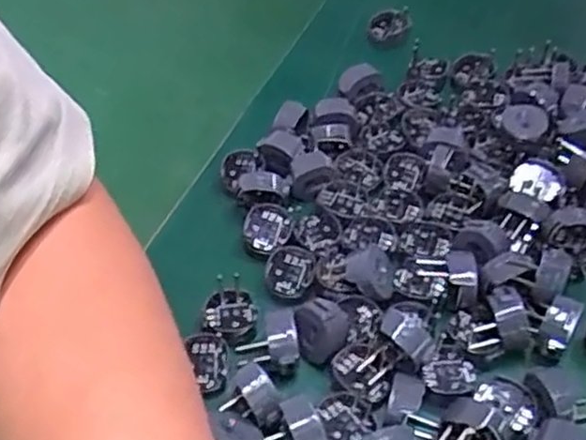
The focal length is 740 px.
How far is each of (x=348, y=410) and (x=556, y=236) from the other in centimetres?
13.8

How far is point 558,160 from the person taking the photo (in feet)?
1.372

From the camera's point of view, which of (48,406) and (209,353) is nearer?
(48,406)

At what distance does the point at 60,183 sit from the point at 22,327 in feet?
0.199

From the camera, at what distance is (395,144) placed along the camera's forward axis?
441 mm

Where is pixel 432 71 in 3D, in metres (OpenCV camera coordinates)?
(0.089, -0.095, 0.481)

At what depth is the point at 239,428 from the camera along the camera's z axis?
322 mm

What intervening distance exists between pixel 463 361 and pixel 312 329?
0.072 m

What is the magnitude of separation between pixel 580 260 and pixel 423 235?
0.259 ft

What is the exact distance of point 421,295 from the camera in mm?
372

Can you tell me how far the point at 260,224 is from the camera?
401mm

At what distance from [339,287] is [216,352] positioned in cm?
6.9

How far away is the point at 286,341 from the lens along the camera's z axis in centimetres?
34.3

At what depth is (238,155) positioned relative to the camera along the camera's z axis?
0.436 meters

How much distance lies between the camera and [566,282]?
367mm

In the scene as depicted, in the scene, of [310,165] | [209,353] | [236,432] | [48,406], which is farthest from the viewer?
[310,165]

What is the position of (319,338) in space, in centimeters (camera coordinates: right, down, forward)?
(1.2, 5.6, 35.3)

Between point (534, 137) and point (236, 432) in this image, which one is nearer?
point (236, 432)

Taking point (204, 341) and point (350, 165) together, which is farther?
point (350, 165)

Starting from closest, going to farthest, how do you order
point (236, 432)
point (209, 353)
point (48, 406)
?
point (48, 406)
point (236, 432)
point (209, 353)

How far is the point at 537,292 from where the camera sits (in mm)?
365

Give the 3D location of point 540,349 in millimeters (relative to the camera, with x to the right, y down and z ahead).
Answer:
(117, 61, 356)

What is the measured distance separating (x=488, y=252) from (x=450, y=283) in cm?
2.6
